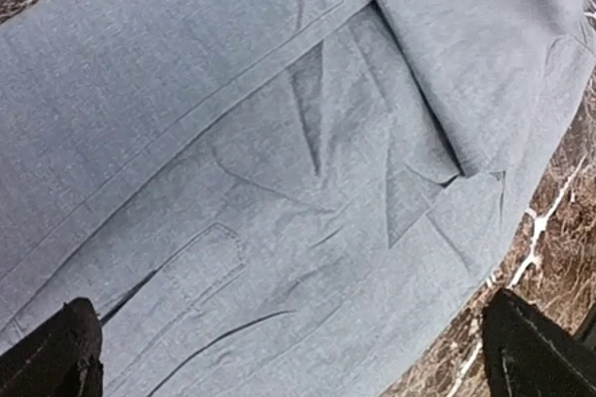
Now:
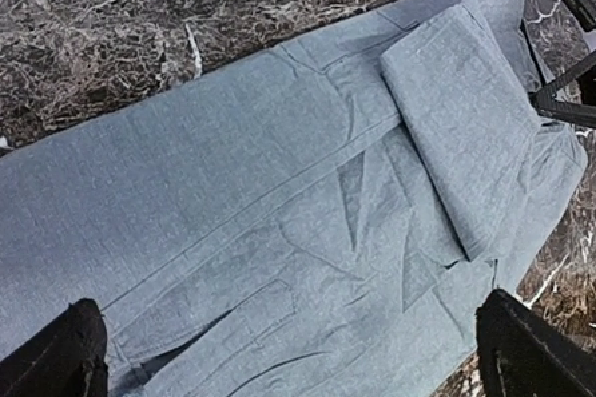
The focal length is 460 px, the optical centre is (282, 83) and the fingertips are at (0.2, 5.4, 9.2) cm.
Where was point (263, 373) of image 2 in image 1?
[209, 346]
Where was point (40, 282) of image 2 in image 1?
out of view
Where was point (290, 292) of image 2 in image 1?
[234, 238]
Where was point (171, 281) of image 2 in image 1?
[72, 242]
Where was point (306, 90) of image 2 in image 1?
out of view
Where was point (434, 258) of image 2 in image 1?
[427, 175]
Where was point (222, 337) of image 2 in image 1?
[148, 306]
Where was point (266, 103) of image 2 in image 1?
out of view
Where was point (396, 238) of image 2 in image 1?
[373, 154]
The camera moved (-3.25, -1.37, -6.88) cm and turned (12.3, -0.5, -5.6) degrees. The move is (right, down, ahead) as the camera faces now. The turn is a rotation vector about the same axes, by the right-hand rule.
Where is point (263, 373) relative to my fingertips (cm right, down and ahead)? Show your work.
Same point in image 1: (209, 346)
Lens distortion: too large to triangulate
Depth ≈ 21.5 cm
Right of the camera ≈ -1.0 cm
Down from the camera ≈ 15.7 cm
Offset = (right, down, depth) − fingertips = (-1.0, 15.7, 21.5) − (0.2, 5.4, 9.2) = (-1.2, 10.3, 12.3) cm
Is that point where the fingertips would close? no
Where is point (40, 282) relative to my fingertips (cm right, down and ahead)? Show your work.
Same point in image 1: out of view, so can't triangulate
Depth ≈ 18.5 cm
Right of the camera ≈ -11.6 cm
Down from the camera ≈ 9.5 cm
Offset = (right, down, depth) − fingertips = (-11.6, 9.5, 18.5) − (0.2, 5.4, 9.2) = (-11.8, 4.1, 9.3) cm
Is that point where the fingertips would close? no
